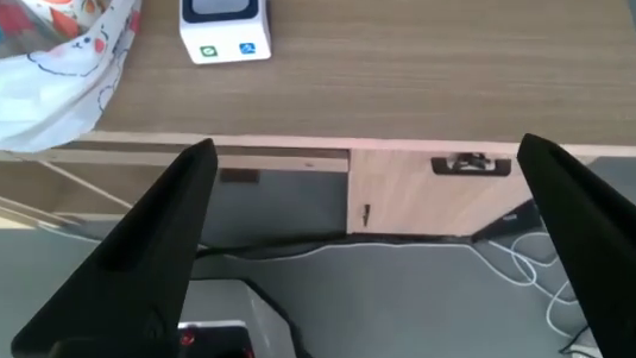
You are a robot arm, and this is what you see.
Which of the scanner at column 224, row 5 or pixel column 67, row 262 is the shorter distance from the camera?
the scanner at column 224, row 5
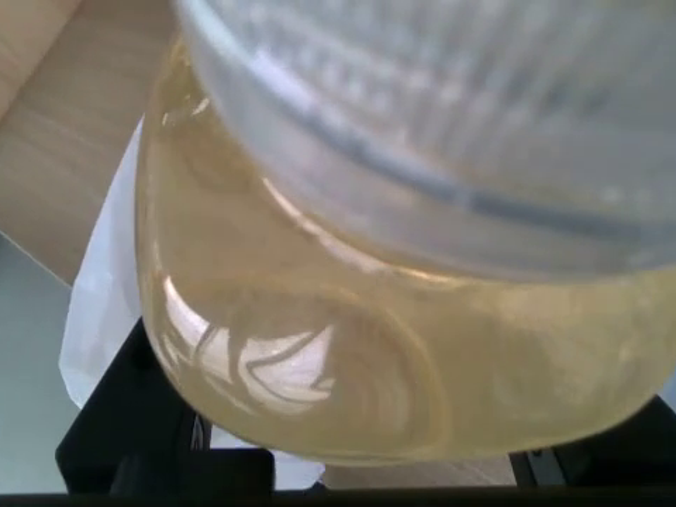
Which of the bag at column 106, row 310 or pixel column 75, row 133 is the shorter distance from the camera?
the bag at column 106, row 310
